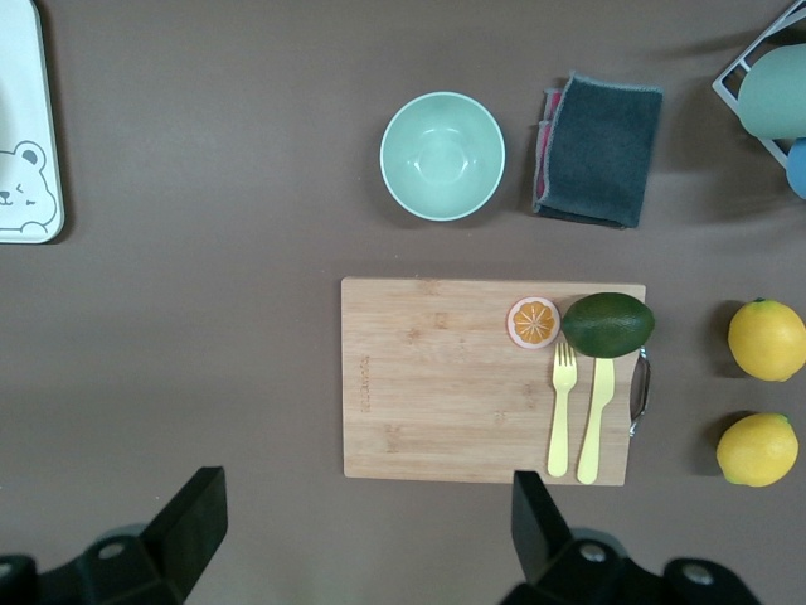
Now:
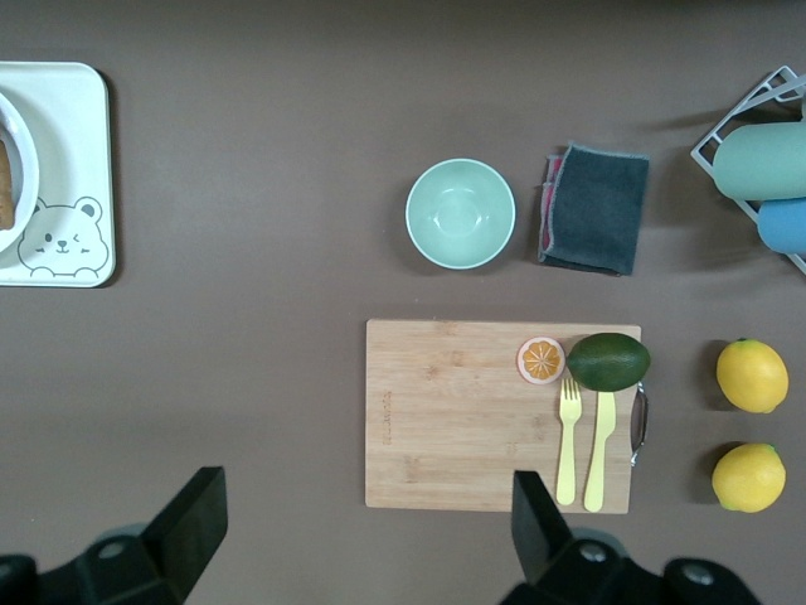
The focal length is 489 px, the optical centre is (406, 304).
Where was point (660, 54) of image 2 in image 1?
out of view
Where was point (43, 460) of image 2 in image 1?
[5, 427]
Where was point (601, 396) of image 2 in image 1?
[599, 362]
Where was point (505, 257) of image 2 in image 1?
[495, 208]
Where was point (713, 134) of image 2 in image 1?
[740, 60]
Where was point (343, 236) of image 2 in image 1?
[313, 184]
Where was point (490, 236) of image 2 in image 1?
[477, 183]
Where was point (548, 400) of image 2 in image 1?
[540, 365]
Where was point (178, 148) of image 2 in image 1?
[125, 84]
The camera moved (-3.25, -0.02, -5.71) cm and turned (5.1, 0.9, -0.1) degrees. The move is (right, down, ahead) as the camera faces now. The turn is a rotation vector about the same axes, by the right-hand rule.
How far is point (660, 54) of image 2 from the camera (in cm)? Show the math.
Same point in image 1: out of view, so can't triangulate
Depth ~ 56.8 cm
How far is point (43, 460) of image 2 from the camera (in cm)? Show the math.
Same point in image 1: (5, 427)
Lens distortion: small
Without the rotation = (5, 427) rotated by (-5.1, -0.9, 0.1) degrees = (-19, 476)
Disparity in x = -19 - 43 = -62 px
Pixels from centre = -19 - 406 = -425 px
Depth = (focal length * move right - pixels from centre * move ahead) / disparity = (489 * (-3.25) - (-425) * (-5.71)) / (-62) = (-1589.25 - 2426.75) / (-62) = -4016 / (-62) = 64.8 cm
